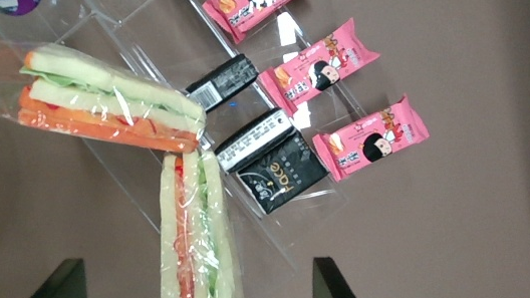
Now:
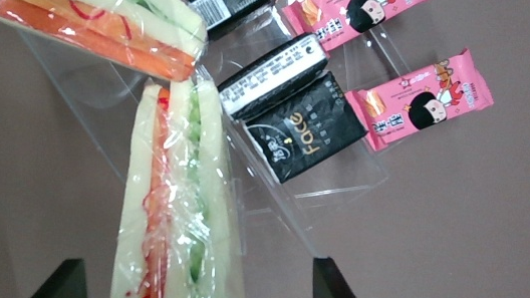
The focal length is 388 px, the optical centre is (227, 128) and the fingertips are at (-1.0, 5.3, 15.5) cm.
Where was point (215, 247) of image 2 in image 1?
[223, 272]
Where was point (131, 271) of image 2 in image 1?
[172, 292]
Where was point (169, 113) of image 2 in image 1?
[184, 178]
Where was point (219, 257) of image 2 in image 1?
[226, 279]
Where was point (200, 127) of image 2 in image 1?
[206, 188]
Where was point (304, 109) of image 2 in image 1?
[280, 160]
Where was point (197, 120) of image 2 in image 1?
[204, 183]
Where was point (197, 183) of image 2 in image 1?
[208, 229]
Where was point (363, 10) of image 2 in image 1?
[323, 74]
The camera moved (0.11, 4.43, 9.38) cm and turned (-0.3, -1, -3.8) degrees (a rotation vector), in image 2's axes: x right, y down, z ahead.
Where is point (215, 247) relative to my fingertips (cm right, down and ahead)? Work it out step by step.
Match in image 1: (223, 272)
Lens distortion: small, but the parallax is too slight for a reliable depth
Depth by eye ≈ 16.8 cm
Right of the camera = (x − centre x) × depth / focal length = (215 − 227) × 16.8 / 388 = -0.5 cm
Down from the camera = (y − centre y) × depth / focal length = (247 − 128) × 16.8 / 388 = 5.2 cm
Offset = (right, down, depth) − fingertips = (-0.5, 5.2, 16.8) − (-1.0, 5.3, 15.5) = (0.5, -0.1, 1.3) cm
Between the fingers? maybe
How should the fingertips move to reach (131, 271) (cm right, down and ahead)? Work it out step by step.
Match in image 1: (172, 292)
Lens distortion: small
With the camera's turn undone = (172, 292) rotated by (0.3, 1, 3.8) degrees = (168, 285)
Shift in x = 168 − 131 = 37 px
Pixels from centre = 168 − 227 = -59 px
Depth = (focal length × move right − pixels from centre × move ahead) / shift = (388 × 0.11 − (-59) × 9.38) / 37 = (42.68 − (-553.42)) / 37 = 596.1 / 37 = 16.1 cm
Right of the camera = (x − centre x) × depth / focal length = (131 − 227) × 16.1 / 388 = -4.0 cm
Down from the camera = (y − centre y) × depth / focal length = (271 − 128) × 16.1 / 388 = 5.9 cm
Offset = (right, down, depth) − fingertips = (-4.0, 5.9, 16.1) − (-1.0, 5.3, 15.5) = (-3.0, 0.6, 0.6) cm
Between the fingers? maybe
